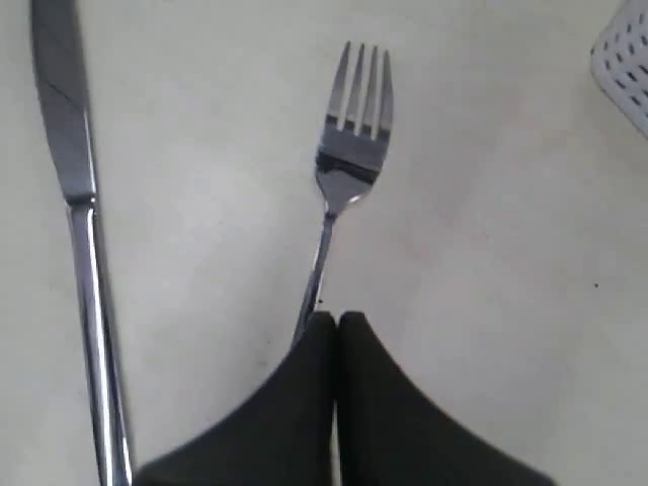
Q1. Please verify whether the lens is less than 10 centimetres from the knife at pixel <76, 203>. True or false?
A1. False

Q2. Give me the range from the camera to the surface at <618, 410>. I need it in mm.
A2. 208 millimetres

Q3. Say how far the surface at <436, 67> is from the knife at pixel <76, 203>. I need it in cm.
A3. 15.5 centimetres

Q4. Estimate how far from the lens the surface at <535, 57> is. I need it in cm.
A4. 21.8 centimetres

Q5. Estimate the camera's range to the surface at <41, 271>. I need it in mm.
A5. 188 millimetres

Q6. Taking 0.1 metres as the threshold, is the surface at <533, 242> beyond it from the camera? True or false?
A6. True

